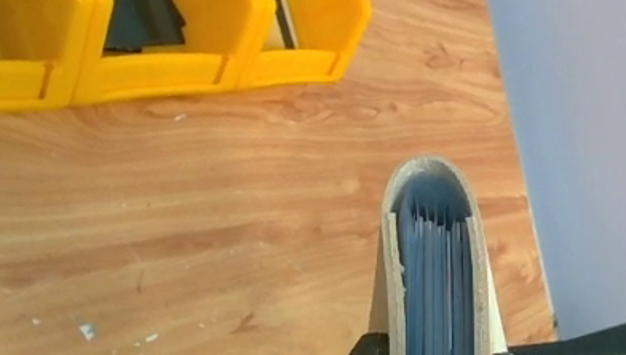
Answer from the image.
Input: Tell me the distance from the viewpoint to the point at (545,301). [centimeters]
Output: Around 85.5 centimeters.
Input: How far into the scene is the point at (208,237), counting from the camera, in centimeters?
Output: That's 49.5 centimeters.
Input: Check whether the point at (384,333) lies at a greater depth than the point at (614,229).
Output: No.
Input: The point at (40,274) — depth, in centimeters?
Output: I'd estimate 40.7 centimeters.
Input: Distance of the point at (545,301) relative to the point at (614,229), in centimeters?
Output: I get 14.3 centimeters.
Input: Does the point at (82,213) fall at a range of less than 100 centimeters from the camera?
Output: Yes.
